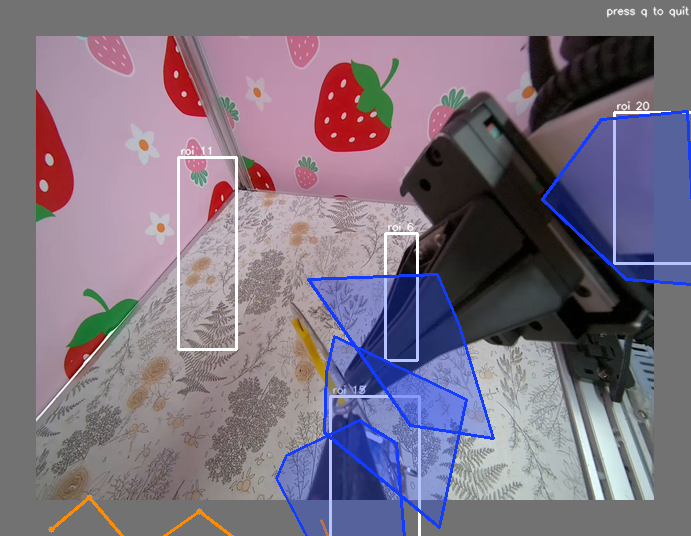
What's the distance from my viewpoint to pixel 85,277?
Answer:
44.2 centimetres
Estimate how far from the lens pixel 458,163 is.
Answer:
9.7 centimetres
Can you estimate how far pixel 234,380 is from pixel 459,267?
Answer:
39.6 centimetres
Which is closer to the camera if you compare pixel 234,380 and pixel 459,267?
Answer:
pixel 459,267
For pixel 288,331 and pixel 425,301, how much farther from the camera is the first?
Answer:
34.1 centimetres
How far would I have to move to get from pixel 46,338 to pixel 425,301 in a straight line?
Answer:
58.2 centimetres
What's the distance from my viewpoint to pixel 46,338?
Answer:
39.8 centimetres
